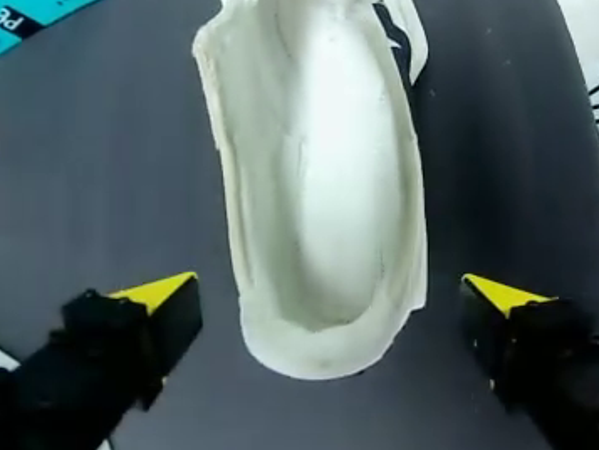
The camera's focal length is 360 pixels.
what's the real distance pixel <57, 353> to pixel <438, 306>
19.0 cm.
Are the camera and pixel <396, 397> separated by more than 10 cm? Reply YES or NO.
YES.
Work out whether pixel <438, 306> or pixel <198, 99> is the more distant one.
Pixel <198, 99>.
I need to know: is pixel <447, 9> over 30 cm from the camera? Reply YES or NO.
NO.
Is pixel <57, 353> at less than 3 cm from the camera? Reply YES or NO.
NO.
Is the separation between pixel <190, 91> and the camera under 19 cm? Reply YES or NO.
NO.
